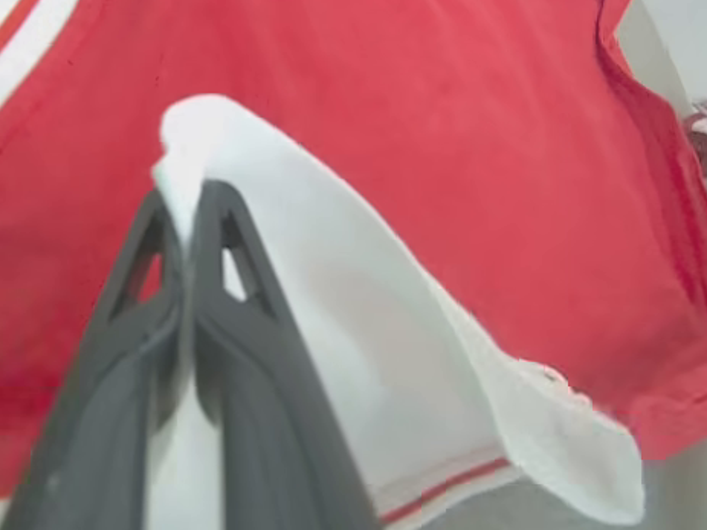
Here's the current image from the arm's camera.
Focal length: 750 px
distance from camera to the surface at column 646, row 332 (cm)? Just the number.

39.1

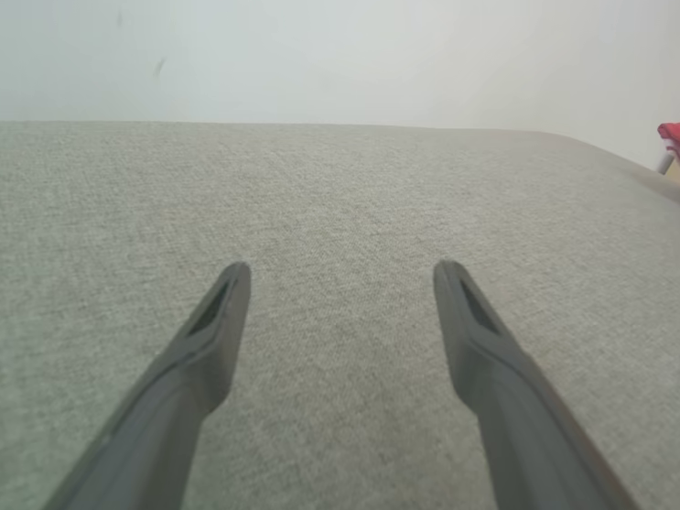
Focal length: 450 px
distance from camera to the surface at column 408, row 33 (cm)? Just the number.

55.2

